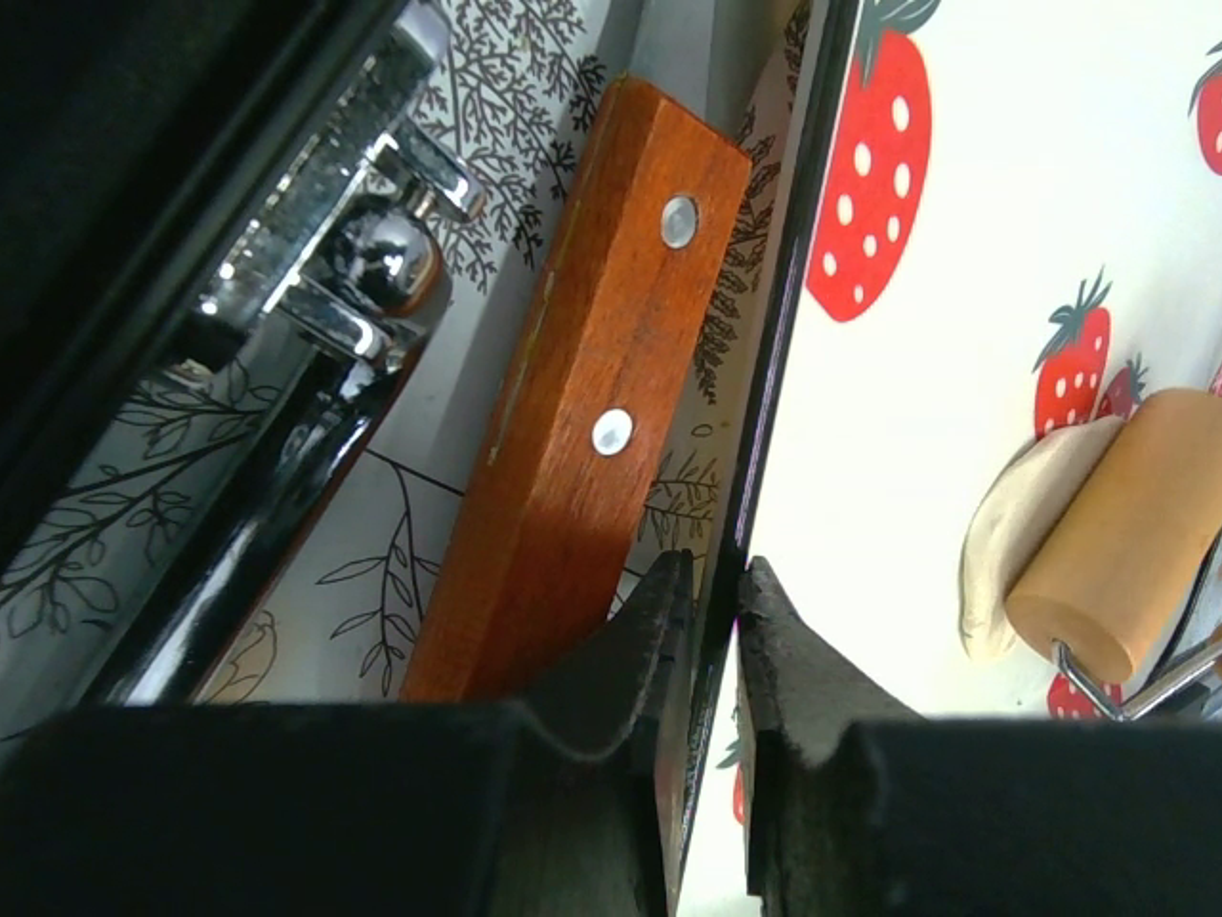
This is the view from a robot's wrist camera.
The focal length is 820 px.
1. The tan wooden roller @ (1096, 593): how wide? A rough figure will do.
0.04m
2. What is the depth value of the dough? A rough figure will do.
0.25m
